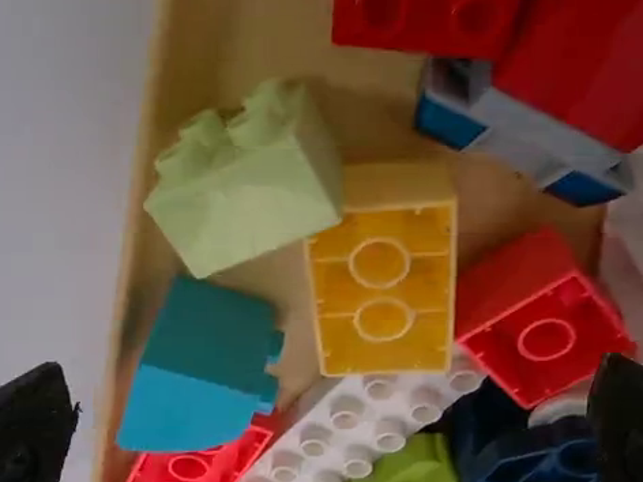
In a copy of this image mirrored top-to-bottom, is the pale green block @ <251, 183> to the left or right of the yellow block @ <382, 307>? left
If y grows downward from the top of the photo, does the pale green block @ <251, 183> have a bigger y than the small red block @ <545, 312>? no
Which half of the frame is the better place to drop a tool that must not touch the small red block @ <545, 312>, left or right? left
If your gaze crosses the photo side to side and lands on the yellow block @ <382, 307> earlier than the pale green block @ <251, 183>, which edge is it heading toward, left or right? left
